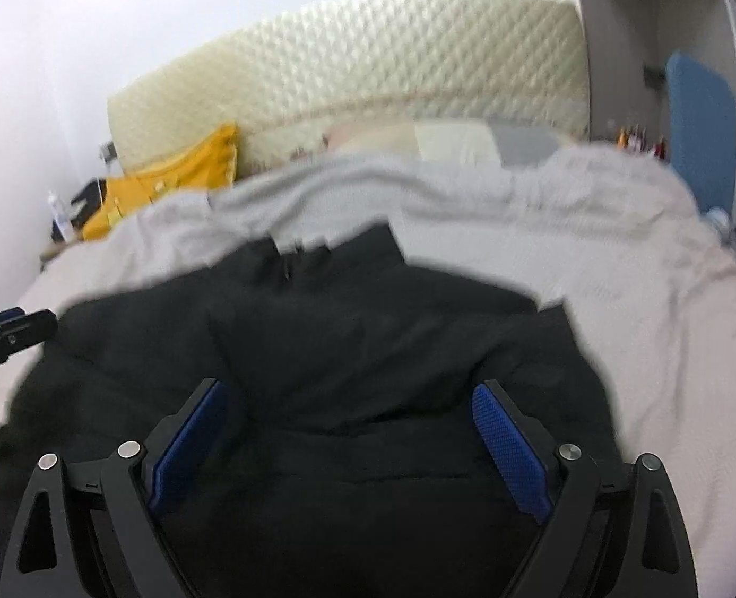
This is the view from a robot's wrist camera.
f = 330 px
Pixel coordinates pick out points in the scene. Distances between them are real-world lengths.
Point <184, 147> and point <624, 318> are 1279mm apart.
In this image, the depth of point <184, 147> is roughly 941mm.
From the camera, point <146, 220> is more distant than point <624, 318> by 284mm.
